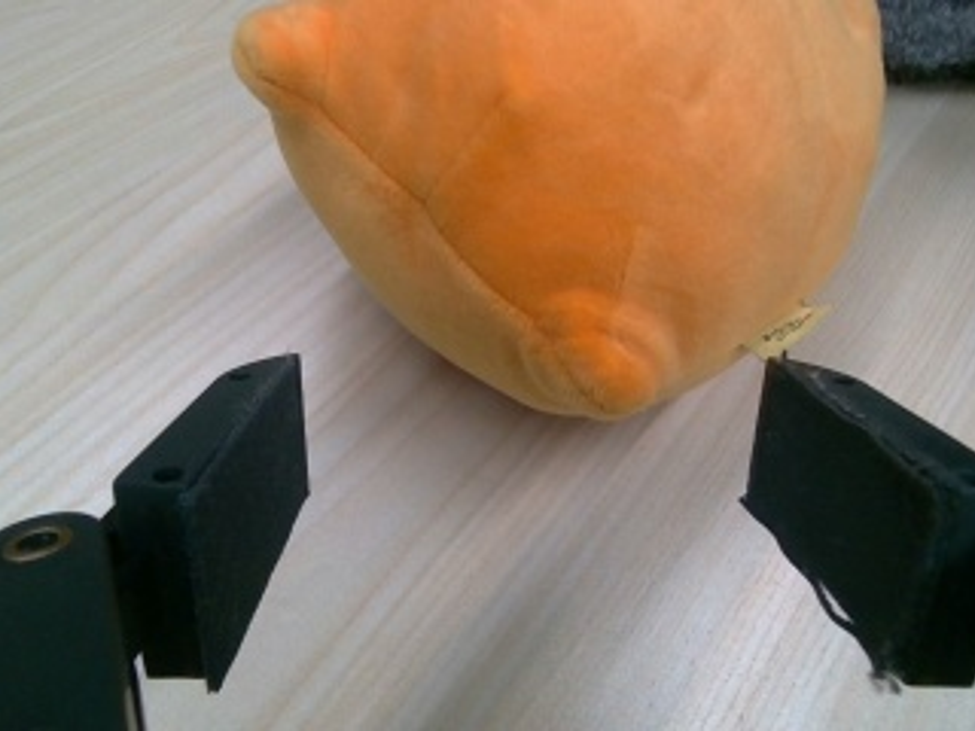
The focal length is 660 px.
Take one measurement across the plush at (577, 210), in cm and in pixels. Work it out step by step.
Actual span ≈ 12.1 cm
Edge pixels: (315, 210), (860, 210)
Span in pixels = 860 - 315 = 545 px
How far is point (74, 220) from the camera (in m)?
0.205
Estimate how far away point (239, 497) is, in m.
0.076
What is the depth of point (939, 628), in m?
0.069
